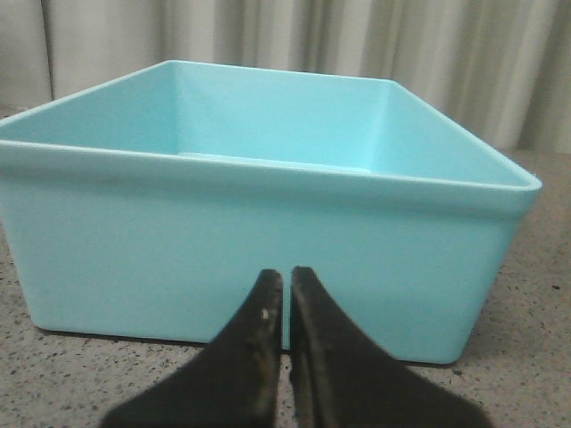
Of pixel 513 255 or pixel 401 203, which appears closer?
pixel 401 203

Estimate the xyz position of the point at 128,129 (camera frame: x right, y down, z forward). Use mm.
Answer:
(-123, -52, 345)

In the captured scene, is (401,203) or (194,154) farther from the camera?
(194,154)

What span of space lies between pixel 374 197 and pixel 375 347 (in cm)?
11.4

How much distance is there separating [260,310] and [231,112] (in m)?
0.410

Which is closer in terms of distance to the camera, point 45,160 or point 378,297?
point 45,160

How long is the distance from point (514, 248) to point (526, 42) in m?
0.387

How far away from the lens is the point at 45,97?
0.628 meters

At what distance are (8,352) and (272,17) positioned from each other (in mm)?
520

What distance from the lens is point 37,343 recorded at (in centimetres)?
22.0

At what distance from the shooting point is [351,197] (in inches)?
7.21

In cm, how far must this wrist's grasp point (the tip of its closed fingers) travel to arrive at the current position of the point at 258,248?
8.1

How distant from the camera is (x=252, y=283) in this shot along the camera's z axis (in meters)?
0.205

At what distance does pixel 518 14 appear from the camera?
610 millimetres

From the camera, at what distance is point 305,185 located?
0.181 metres

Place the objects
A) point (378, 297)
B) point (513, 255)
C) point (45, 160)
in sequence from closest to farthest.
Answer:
1. point (45, 160)
2. point (378, 297)
3. point (513, 255)

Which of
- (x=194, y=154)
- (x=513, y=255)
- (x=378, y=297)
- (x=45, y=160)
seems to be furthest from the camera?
(x=194, y=154)

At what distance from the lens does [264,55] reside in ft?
2.075

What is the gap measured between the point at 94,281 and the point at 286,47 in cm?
47.6

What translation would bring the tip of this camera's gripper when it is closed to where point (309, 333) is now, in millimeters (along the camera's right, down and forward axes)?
(4, -9, -39)

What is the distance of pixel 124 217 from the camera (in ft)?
0.627

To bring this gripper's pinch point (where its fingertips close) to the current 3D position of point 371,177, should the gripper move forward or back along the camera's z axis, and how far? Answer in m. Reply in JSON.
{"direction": "forward", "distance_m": 0.062}

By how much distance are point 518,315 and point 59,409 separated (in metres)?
0.257

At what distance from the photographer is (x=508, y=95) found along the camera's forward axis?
649 mm

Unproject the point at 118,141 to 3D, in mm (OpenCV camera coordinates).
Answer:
(-124, -41, 326)

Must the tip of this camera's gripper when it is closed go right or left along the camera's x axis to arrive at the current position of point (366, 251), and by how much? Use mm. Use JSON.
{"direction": "right", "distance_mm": 36}

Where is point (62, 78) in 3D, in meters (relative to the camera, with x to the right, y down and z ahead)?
(-0.314, -0.165, 0.623)
